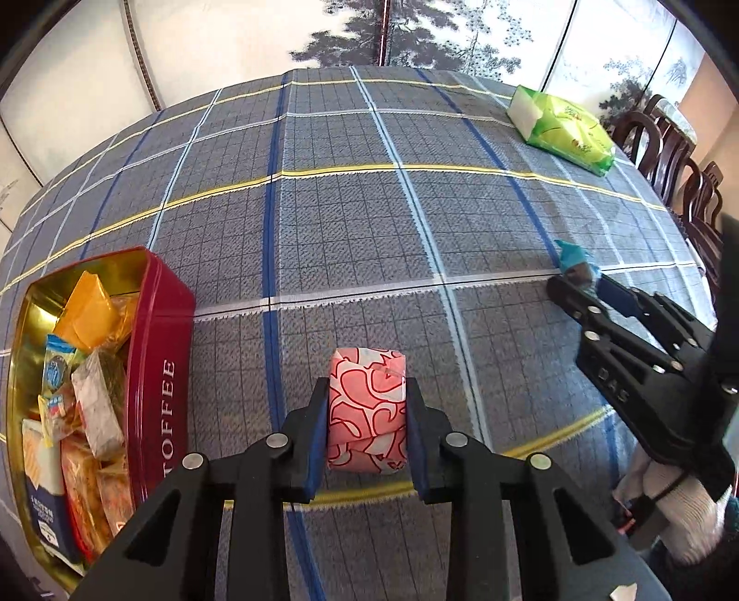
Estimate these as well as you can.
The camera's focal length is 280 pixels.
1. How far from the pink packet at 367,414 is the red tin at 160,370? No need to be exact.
About 10 cm.
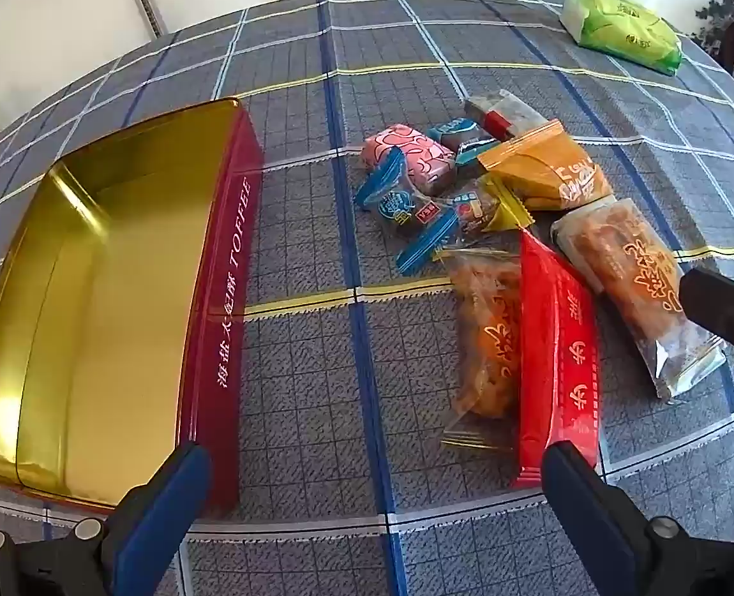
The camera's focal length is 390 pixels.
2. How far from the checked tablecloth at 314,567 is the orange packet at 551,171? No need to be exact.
About 22 cm.
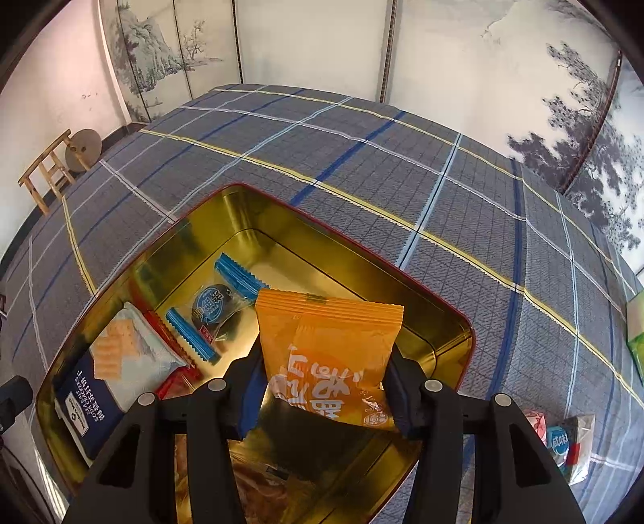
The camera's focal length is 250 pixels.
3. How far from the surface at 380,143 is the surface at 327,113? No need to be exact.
About 11 cm.
